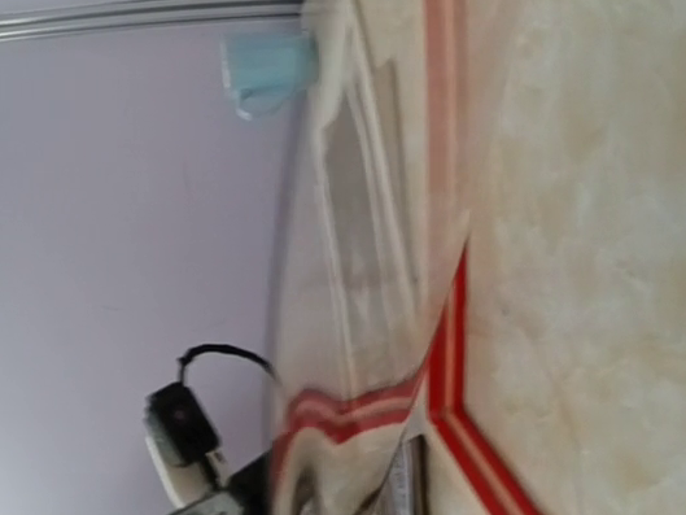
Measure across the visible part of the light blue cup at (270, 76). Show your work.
True size ≈ 9.6 cm
Edges: (270, 34), (270, 113)
Apparent size = 113 - 34 = 79 px
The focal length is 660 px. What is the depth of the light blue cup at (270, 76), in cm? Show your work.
Distance from the camera = focal length · true size / apparent size = 660 · 9.6 / 79 = 80.2 cm
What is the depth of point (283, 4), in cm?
90.5
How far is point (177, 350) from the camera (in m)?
0.877
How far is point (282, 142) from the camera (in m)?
0.907
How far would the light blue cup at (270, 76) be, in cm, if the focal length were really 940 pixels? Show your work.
Distance from the camera = focal length · true size / apparent size = 940 · 9.6 / 79 = 114.2 cm
